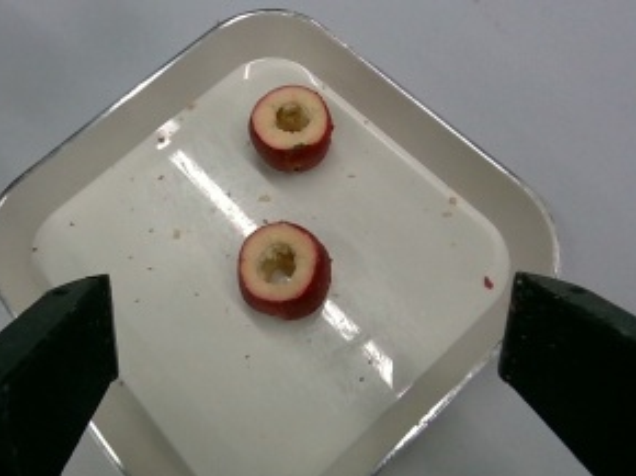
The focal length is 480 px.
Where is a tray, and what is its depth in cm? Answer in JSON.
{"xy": [259, 411], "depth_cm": 15.2}
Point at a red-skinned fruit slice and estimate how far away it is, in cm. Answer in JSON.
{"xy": [284, 268], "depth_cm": 15.2}
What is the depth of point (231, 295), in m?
0.165
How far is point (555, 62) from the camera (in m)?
0.186
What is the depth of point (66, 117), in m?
0.199
